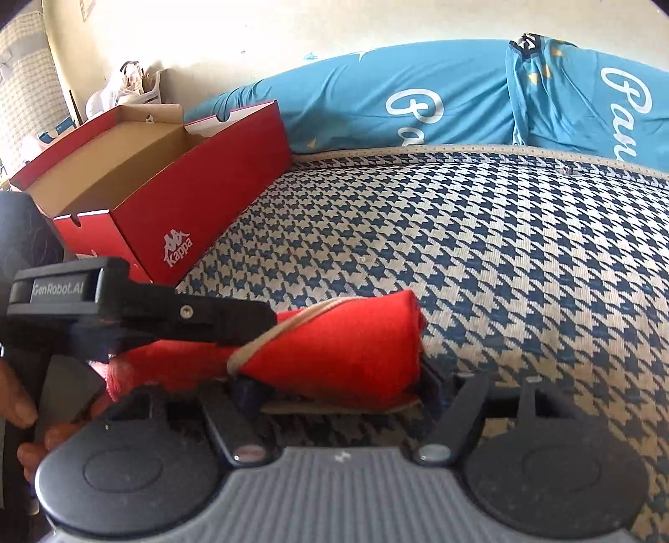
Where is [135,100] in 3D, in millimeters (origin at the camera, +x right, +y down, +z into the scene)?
(-528, -482, 555)

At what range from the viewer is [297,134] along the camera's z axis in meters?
0.473

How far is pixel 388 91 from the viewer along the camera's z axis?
0.380m

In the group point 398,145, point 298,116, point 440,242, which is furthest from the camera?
point 298,116

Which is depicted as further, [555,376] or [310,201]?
[310,201]

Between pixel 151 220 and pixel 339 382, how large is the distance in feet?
0.882

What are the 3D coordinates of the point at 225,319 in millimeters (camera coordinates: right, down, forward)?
(-46, 12, 115)

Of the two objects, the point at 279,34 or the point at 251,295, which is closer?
the point at 251,295

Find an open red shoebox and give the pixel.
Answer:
(176,201)

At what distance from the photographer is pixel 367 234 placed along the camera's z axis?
28.7 centimetres

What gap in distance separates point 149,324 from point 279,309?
15.2cm

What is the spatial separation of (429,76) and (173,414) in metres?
0.456

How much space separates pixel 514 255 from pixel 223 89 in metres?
0.699

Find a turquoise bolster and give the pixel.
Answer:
(376, 100)

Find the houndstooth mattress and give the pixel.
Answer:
[481,259]

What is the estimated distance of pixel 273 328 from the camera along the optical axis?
4.95 inches

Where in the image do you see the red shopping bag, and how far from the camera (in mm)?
(335, 351), 118 mm

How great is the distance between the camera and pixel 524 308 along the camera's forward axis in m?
0.181

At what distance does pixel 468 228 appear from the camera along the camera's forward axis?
0.831 ft

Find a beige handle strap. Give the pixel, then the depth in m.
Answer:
[267, 336], 0.123 m

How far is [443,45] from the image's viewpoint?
12.56 inches

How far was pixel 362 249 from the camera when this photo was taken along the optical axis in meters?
0.271
